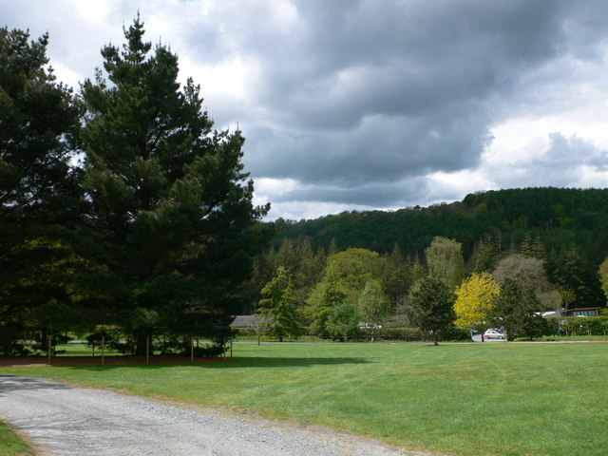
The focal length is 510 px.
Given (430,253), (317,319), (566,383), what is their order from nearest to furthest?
(566,383), (317,319), (430,253)

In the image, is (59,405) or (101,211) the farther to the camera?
(101,211)

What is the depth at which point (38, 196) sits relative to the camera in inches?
987

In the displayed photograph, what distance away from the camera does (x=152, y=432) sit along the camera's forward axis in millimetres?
8992

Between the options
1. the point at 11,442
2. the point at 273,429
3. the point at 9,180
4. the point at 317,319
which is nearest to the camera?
the point at 11,442

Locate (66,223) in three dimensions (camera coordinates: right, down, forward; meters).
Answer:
(-12.00, -0.22, 25.72)

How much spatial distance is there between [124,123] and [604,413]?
21.5 metres

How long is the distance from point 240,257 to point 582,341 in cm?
3317

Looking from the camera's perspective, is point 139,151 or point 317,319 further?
point 317,319

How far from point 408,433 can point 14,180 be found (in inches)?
844

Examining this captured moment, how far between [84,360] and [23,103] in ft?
42.2

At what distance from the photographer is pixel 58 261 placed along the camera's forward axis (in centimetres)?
2783

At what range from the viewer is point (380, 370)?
19.4m

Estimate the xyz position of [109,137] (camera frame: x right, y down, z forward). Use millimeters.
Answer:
(-8632, -4031, 22562)

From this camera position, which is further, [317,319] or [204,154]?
[317,319]

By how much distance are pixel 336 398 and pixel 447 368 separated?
351 inches

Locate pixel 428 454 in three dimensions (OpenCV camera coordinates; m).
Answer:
(1.88, 3.41, 7.63)

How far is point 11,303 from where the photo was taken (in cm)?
2589

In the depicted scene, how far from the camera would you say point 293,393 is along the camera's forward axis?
532 inches

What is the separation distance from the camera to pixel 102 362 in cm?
2319

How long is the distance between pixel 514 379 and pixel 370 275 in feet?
208

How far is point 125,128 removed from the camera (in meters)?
24.2

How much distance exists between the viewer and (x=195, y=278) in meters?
25.0
